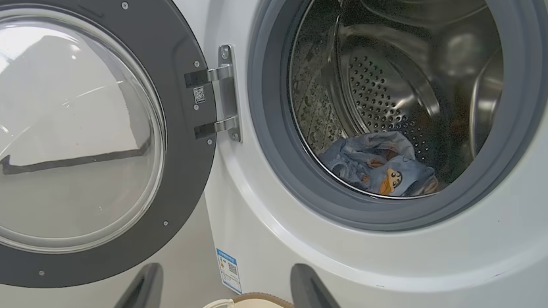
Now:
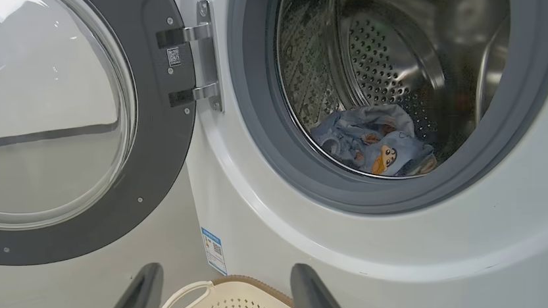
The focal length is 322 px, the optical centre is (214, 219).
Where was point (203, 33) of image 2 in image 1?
[224, 73]
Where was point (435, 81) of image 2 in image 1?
[430, 109]
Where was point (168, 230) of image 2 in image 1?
[180, 252]
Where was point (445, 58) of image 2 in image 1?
[439, 88]
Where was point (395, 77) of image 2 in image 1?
[393, 106]
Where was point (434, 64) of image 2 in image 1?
[429, 94]
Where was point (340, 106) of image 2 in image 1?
[342, 133]
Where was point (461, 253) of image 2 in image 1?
[470, 264]
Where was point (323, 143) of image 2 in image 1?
[333, 168]
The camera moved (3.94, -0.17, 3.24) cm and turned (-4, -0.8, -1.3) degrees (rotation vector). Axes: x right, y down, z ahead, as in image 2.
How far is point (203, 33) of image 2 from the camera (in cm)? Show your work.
Match in image 1: (224, 73)
Lens distortion: small
With the camera's turn undone = (224, 73) rotated by (4, 0.8, 1.3) degrees = (233, 45)
Parallax in x = 233 - 203 = 30 px
Pixels from centre = 233 - 214 = 19 px
Depth = (focal length * move right - pixels from centre * move ahead) / parallax = (322 * 3.94 - 19 * 3.24) / 30 = (1268.68 - 61.56) / 30 = 1207.12 / 30 = 40.2 cm
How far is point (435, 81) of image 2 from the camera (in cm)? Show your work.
Match in image 1: (430, 109)
Lens distortion: small
With the camera's turn undone = (430, 109) rotated by (4, 0.8, 1.3) degrees = (445, 87)
Parallax in x = 445 - 435 = 10 px
Pixels from centre = 445 - 214 = 231 px
Depth = (focal length * move right - pixels from centre * move ahead) / parallax = (322 * 3.94 - 231 * 3.24) / 10 = (1268.68 - 748.44) / 10 = 520.24 / 10 = 52.0 cm
